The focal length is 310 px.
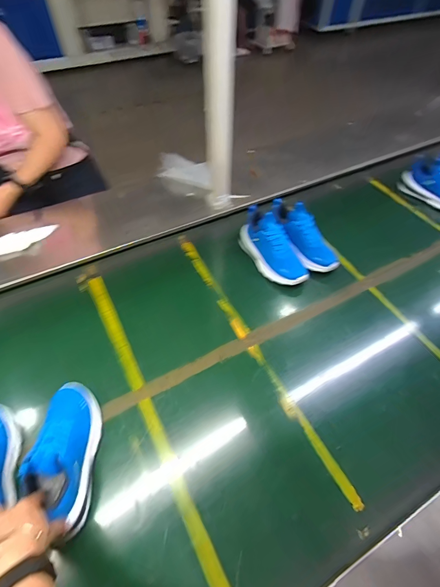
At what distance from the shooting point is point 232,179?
2.894ft

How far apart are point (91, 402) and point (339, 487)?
451 mm

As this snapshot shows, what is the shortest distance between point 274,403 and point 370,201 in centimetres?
92.4

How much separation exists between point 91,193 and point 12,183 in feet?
0.832

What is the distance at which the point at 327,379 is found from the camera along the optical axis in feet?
2.087

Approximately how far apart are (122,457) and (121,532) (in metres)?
0.106

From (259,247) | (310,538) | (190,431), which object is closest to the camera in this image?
(310,538)

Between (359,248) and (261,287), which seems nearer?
(261,287)

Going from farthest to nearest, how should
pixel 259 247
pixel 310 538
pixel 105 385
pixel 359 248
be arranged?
1. pixel 359 248
2. pixel 259 247
3. pixel 105 385
4. pixel 310 538

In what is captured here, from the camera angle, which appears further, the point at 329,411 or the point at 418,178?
the point at 418,178

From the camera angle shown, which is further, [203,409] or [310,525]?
[203,409]

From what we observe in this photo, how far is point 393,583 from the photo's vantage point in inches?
16.82

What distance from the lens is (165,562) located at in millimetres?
460

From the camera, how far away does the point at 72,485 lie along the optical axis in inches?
18.38

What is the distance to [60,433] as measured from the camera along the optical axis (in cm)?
48.6

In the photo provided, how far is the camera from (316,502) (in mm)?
505

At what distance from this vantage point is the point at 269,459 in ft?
1.773

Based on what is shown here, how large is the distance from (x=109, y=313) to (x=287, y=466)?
0.483 m

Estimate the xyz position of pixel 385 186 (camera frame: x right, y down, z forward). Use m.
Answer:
(0.562, -0.366, 1.071)

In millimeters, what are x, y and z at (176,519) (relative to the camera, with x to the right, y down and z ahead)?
(-68, 355, 495)

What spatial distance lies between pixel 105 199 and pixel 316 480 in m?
0.998

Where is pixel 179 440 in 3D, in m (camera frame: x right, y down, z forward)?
(-0.072, 0.261, 0.559)

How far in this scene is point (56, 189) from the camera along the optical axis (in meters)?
1.005
